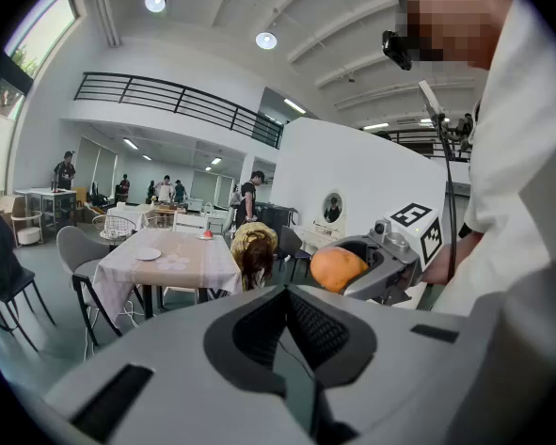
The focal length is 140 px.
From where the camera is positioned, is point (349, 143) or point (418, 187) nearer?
point (418, 187)

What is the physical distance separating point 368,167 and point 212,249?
8.243ft

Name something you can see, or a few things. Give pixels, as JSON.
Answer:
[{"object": "held food", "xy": [336, 268]}]

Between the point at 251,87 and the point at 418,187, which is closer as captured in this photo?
the point at 418,187

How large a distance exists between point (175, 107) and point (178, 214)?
3155mm

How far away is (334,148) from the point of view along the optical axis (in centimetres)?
255.2

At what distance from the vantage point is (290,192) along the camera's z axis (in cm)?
350.3

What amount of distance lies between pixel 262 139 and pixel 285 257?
11.557 feet

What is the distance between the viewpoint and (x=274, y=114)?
495.1 centimetres

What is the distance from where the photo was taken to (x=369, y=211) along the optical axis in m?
2.01

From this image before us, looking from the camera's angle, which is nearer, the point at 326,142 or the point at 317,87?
the point at 326,142

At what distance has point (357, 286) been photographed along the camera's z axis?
12.3 centimetres

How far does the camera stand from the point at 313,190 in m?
2.91

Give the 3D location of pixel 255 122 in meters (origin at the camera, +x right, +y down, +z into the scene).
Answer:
(-0.701, -2.937, 3.643)

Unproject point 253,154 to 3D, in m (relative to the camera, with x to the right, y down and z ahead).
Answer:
(-0.702, -1.897, 3.726)

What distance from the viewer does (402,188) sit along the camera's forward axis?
1636 mm

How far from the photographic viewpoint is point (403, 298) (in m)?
0.17

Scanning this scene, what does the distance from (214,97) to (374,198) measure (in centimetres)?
434.5
